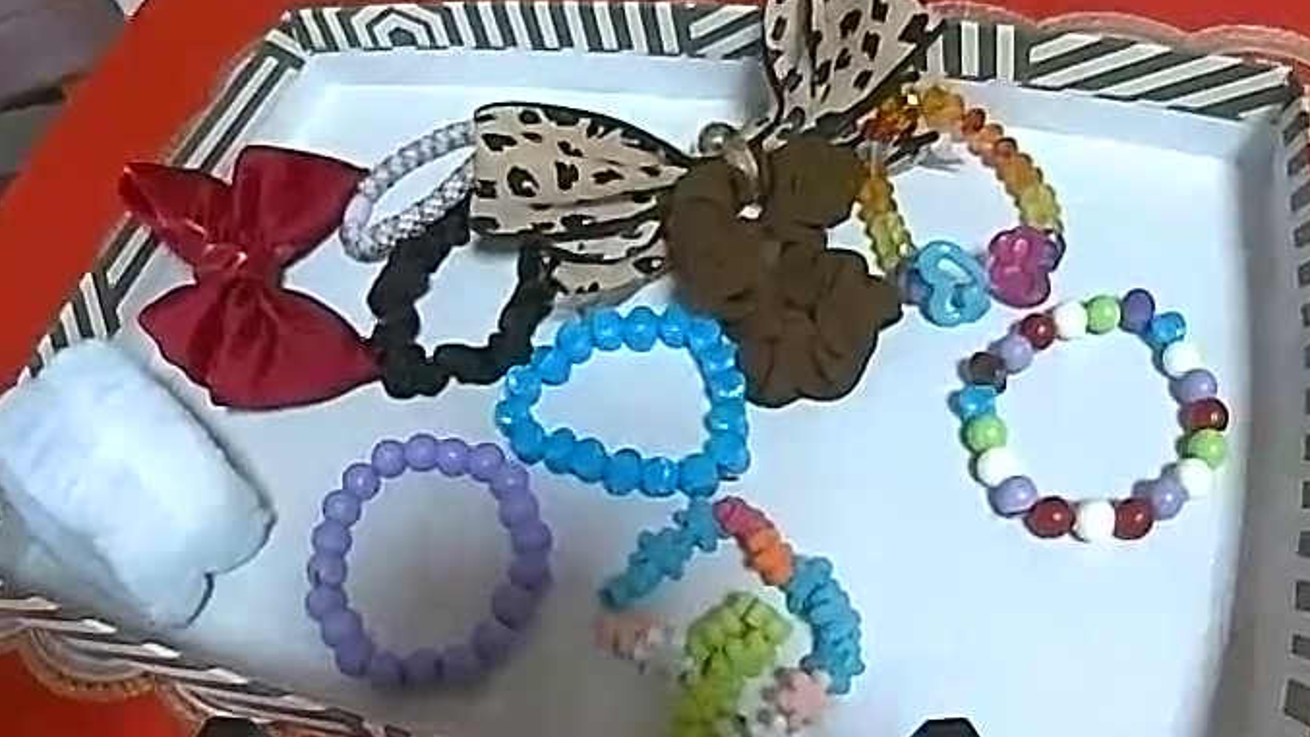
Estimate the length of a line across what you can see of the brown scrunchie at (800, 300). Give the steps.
Real span ≈ 4.5 cm
Opposite edges: (684, 303), (855, 251)
Apparent span = √((855 - 684)² + (303 - 251)²) = 179 px
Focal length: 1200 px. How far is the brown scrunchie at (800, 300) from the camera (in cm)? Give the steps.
Depth = focal length · real span / apparent span = 1200 · 4.5 / 179 = 30.2 cm
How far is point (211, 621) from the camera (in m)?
0.290
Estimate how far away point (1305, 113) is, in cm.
25.5
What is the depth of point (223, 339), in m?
0.318
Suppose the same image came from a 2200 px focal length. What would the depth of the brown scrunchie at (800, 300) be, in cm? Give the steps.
Depth = focal length · real span / apparent span = 2200 · 4.5 / 179 = 55.3 cm
